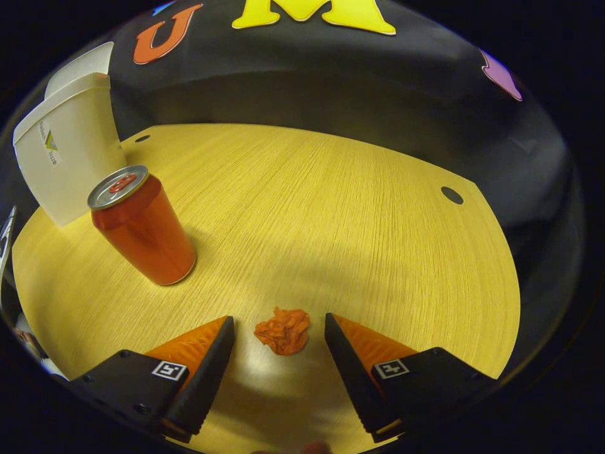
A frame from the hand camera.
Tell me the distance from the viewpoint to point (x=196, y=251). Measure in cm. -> Approx. 18.8 cm.
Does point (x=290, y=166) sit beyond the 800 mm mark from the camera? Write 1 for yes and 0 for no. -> 0
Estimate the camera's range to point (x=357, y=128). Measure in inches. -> Approx. 16.4 in.
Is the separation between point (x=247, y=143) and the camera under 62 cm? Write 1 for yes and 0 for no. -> 1
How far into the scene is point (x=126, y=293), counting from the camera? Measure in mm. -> Approx. 137 mm.
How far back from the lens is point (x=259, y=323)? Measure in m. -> Approx. 0.141 m.
